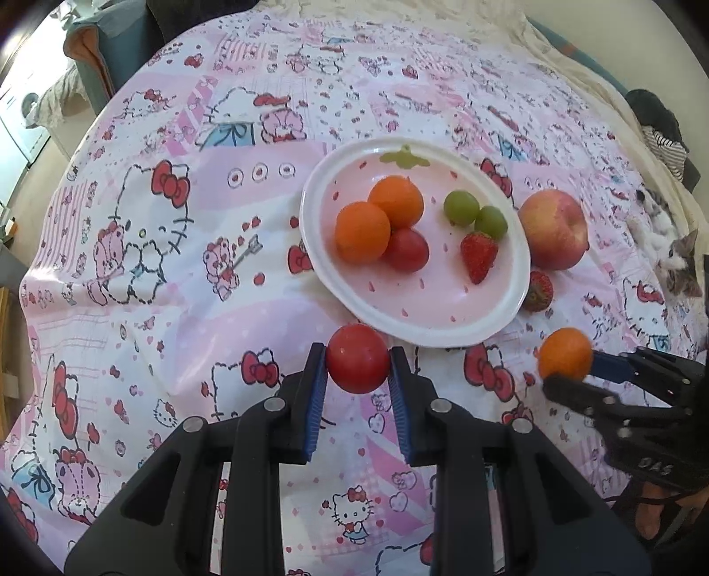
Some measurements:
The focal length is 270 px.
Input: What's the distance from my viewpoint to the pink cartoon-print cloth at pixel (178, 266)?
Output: Approx. 171 mm.
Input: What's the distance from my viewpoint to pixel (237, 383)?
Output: Approx. 138 mm.
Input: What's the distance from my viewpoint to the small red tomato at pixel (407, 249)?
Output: Approx. 189 mm.
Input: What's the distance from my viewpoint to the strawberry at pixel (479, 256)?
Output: Approx. 203 mm.
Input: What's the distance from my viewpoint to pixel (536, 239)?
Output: Approx. 207 mm.
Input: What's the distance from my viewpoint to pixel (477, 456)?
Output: Approx. 53 mm.
